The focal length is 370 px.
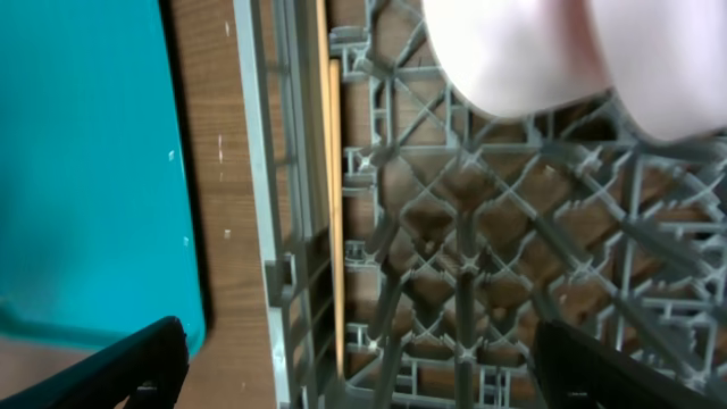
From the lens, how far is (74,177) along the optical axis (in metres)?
0.36

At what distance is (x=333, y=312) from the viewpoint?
0.972 ft

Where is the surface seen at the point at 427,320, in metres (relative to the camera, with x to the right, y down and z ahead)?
(0.051, 0.088, 0.275)

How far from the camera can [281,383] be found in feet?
0.74

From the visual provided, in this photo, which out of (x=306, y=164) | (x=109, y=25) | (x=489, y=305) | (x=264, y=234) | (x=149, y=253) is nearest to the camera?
(x=264, y=234)

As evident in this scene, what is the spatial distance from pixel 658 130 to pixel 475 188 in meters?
0.14

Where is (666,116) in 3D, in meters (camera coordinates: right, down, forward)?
(0.104, -0.030, 0.124)

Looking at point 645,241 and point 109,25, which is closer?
point 645,241

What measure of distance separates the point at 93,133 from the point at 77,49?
2.90 inches

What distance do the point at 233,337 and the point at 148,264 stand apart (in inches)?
4.34

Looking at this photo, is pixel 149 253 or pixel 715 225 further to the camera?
pixel 149 253

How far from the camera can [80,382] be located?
61 mm

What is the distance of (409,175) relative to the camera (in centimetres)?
27.2

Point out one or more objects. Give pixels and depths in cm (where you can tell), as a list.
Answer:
- chopsticks (333, 205): 27.0 cm
- rack (454, 261)

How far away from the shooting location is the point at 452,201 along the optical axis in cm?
27.0

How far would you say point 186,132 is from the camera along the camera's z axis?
31.8 centimetres

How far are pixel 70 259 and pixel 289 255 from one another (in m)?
0.31

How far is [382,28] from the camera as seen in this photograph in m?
0.26
